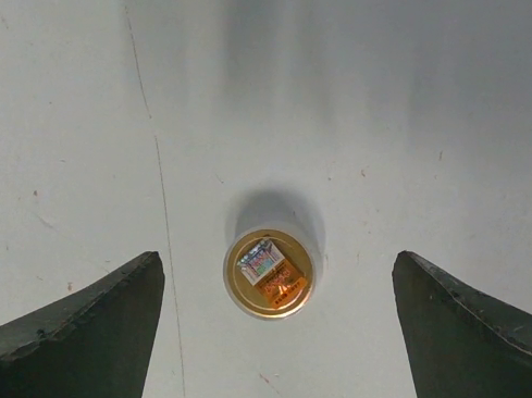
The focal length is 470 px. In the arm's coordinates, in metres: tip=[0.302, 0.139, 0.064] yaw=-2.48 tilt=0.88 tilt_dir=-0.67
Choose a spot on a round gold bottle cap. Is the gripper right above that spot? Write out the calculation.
Round gold bottle cap: pixel (270, 273)
Going straight down, the gripper lands at: (306, 247)
Error right in the image ≈ -0.014 m
Error up in the image ≈ -0.010 m
Image right, in the arm's axes = (cos(yaw), sin(yaw)) = (cos(-2.48), sin(-2.48)) = (-0.789, -0.614)
Image up, in the arm's axes = (-sin(yaw), cos(yaw)) = (0.614, -0.789)
Move = error right × image right + error up × image up = -0.014 × (-0.789, -0.614) + (-0.010) × (0.614, -0.789) = (0.005, 0.016) m
Goal = tip + move = (0.302, 0.139) + (0.005, 0.016) = (0.307, 0.155) m
Length of the move = √(0.005² + 0.016²) = 0.017 m
Lined up (within 0.02 m)? 0.017 < 0.02, so yes
